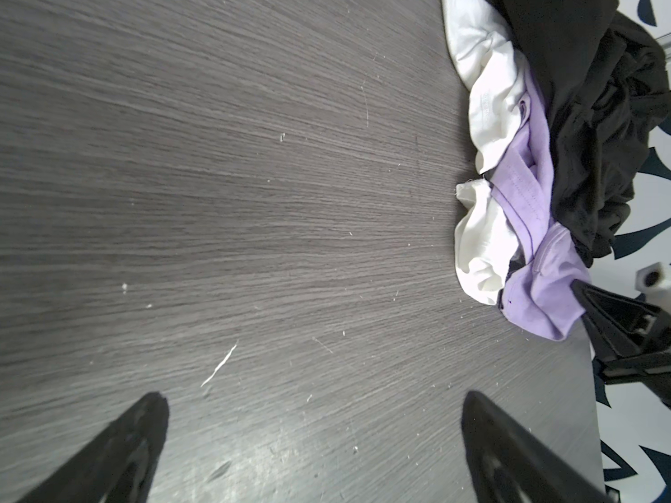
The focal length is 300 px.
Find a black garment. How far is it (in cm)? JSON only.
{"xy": [598, 62], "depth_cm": 31.0}
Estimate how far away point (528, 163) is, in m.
0.312
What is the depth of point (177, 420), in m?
0.136
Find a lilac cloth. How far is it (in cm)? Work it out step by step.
Location: (541, 305)
Edges: (525, 71), (549, 338)
Apparent span = √((549 - 525)² + (338 - 71)²) = 268 px
True span ≈ 28.6 cm
Depth = focal length × true span / apparent span = 300 × 28.6 / 268 = 32.0 cm
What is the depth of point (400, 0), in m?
0.266
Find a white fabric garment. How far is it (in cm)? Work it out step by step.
Location: (486, 241)
Edges: (486, 181), (486, 304)
Apparent span = 304 - 181 = 123 px
True span ≈ 11.7 cm
Depth = focal length × true span / apparent span = 300 × 11.7 / 123 = 28.5 cm
